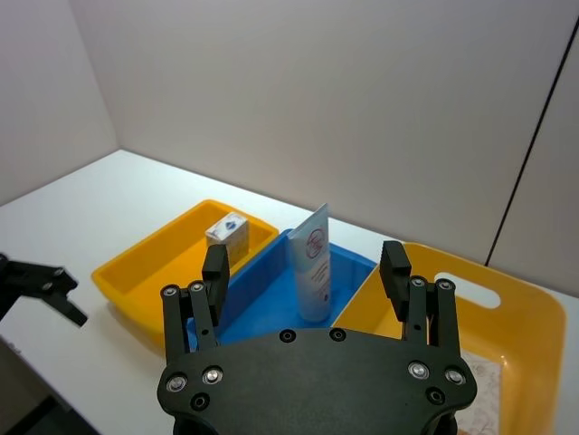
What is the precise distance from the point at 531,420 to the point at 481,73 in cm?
40.1

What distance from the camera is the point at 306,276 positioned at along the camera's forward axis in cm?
44.2

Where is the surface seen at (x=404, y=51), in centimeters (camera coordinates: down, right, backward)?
(-22.8, 15.7, -48.9)

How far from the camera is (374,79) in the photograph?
1.745ft

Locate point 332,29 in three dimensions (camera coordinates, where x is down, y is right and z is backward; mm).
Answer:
(-277, 61, -524)

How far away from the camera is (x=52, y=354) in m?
0.506

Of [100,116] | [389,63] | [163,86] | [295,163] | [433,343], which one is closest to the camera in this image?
[433,343]

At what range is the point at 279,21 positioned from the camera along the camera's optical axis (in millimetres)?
561

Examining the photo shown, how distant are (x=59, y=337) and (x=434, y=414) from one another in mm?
595

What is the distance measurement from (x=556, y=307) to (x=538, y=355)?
6.4cm

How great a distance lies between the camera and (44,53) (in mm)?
813

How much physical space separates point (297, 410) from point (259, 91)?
63.1 centimetres

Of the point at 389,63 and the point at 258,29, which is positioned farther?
the point at 258,29

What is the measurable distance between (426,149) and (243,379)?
1.713 ft

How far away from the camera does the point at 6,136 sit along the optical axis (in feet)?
2.649

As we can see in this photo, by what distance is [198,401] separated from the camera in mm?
101

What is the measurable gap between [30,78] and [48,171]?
228 mm

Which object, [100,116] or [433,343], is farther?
[100,116]

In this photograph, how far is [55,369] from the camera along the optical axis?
1.599 ft

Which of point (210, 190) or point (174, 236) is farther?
point (210, 190)

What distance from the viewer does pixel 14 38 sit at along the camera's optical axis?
760mm

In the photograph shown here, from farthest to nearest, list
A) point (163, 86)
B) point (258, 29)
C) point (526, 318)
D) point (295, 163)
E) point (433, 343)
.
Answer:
point (163, 86) → point (295, 163) → point (258, 29) → point (526, 318) → point (433, 343)

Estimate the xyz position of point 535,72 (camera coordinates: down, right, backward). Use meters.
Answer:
(-0.175, 0.296, -0.426)
